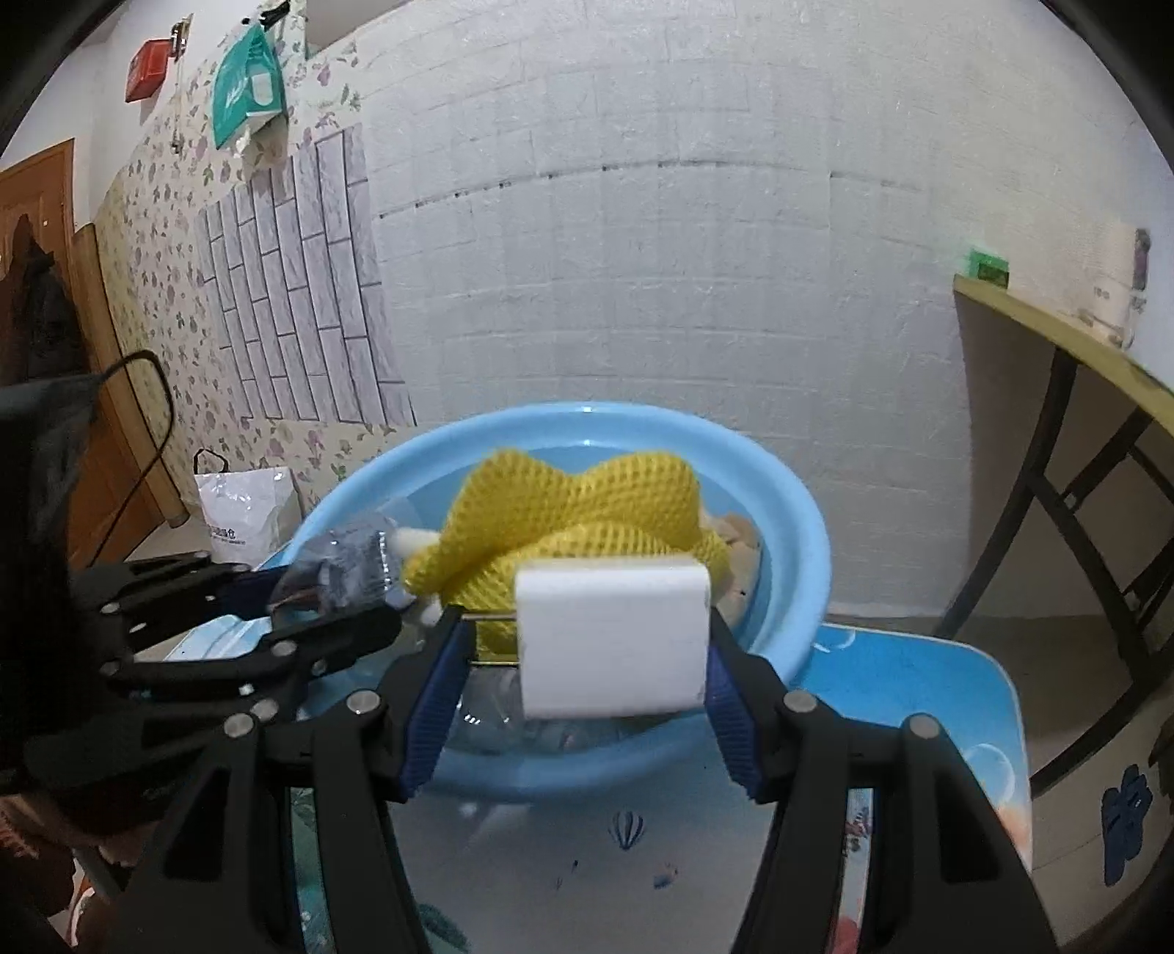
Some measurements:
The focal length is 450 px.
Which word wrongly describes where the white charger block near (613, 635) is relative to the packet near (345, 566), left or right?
Left
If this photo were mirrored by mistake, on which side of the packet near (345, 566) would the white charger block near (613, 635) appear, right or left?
Left
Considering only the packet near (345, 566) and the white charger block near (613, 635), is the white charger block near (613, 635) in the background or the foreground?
The foreground
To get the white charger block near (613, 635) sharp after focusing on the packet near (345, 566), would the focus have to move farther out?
No
